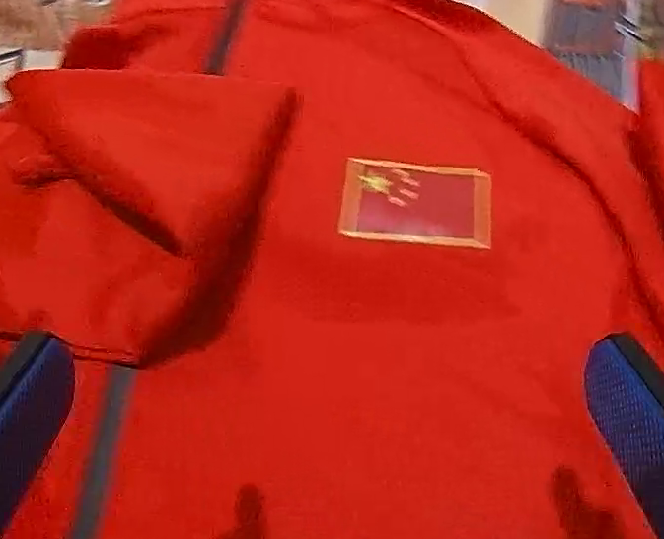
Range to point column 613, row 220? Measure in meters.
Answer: roughly 0.245 m
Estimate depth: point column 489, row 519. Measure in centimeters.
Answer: roughly 18.2 cm
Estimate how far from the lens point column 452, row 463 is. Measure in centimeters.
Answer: roughly 19.3 cm
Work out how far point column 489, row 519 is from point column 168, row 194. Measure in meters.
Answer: roughly 0.177 m
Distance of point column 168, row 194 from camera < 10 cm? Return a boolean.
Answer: false
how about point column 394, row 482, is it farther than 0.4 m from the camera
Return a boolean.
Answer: false
